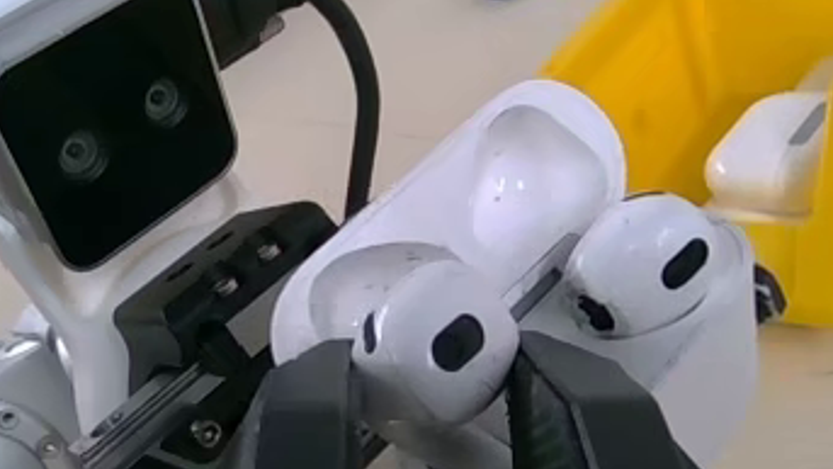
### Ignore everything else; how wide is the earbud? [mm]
17

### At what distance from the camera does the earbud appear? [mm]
98

